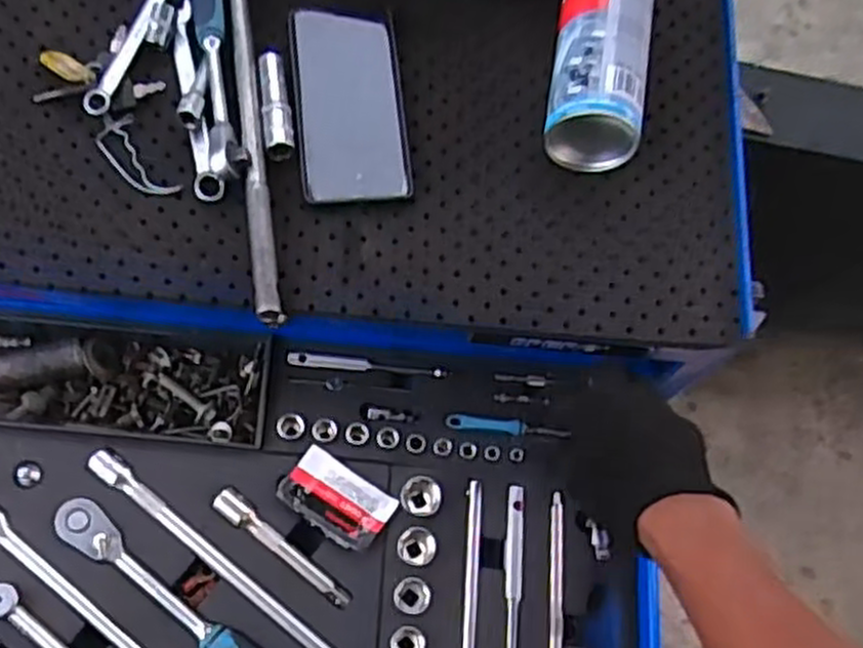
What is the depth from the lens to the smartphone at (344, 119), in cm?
60.6
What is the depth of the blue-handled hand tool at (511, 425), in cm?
63.1
